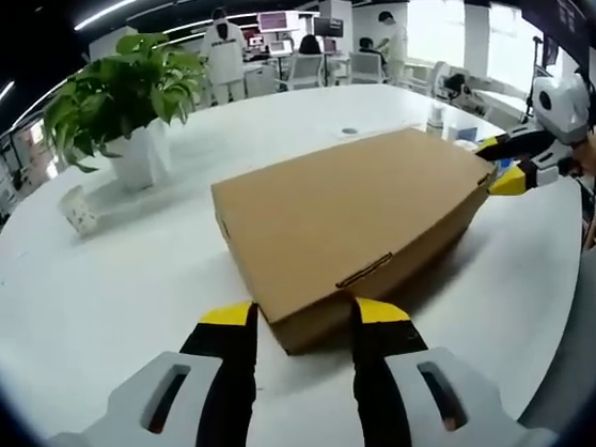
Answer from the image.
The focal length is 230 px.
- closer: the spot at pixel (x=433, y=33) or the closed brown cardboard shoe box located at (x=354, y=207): the closed brown cardboard shoe box located at (x=354, y=207)
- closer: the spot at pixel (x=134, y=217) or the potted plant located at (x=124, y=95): the potted plant located at (x=124, y=95)
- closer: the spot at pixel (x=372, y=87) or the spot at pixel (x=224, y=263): the spot at pixel (x=224, y=263)
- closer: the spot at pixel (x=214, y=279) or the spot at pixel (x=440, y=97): the spot at pixel (x=214, y=279)
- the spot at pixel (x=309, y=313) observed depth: 0.114 meters
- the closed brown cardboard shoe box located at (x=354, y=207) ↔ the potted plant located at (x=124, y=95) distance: 0.389 meters
